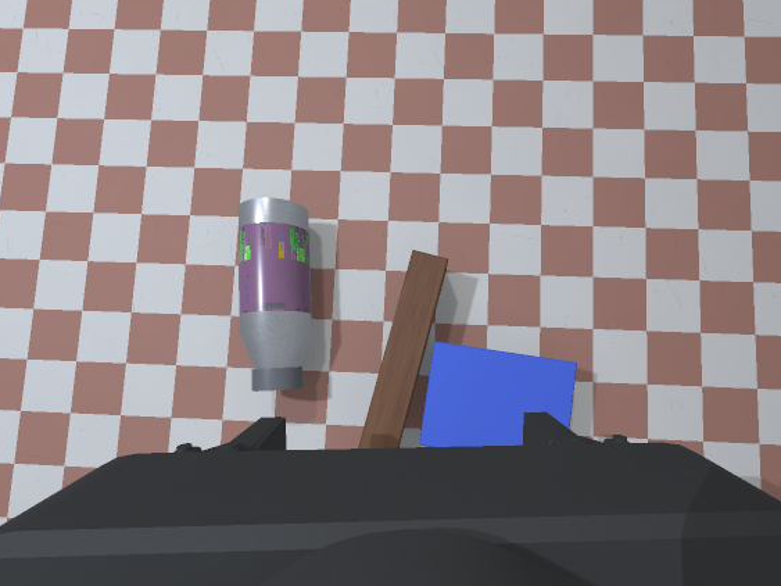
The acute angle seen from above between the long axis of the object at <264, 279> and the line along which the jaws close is 88°.
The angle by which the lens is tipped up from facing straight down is 11°.
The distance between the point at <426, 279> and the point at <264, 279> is 0.095 m.
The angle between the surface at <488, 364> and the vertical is 90°.
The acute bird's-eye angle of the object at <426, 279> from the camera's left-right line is 74°.
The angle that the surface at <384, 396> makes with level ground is 0°.
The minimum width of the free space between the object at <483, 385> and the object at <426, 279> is 0.004 m.
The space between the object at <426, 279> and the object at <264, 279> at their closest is 0.045 m.
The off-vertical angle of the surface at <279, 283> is 63°.
